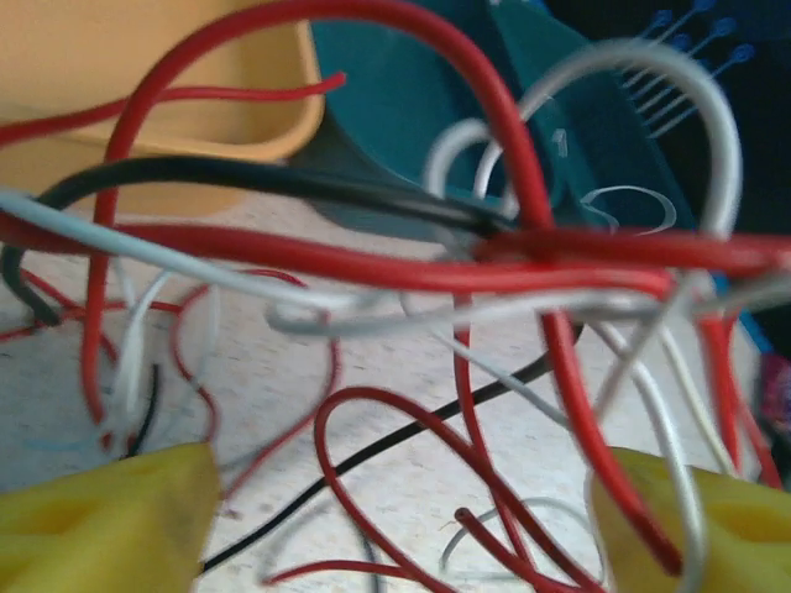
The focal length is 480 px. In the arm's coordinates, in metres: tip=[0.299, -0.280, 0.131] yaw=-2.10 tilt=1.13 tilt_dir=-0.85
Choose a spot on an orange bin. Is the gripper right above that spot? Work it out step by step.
Orange bin: at (76, 54)
Spot straight below the gripper: (401, 472)
Gap right in the image ≈ -0.113 m
Gap up in the image ≈ 0.195 m
Image right, in the arm's axes = (cos(yaw), sin(yaw)) = (cos(-2.10), sin(-2.10)) = (-0.505, -0.863)
Image up, in the arm's axes = (-sin(yaw), cos(yaw)) = (0.863, -0.505)
Move = gap right × image right + gap up × image up = -0.113 × (-0.505, -0.863) + 0.195 × (0.863, -0.505) = (0.225, -0.001) m
New position = tip + move = (0.299, -0.280) + (0.225, -0.001) = (0.524, -0.281) m
Distance to move = √(0.225² + (-0.001)²) = 0.225 m
Lined up (within 0.02 m)? 0.225 ≥ 0.02, so no
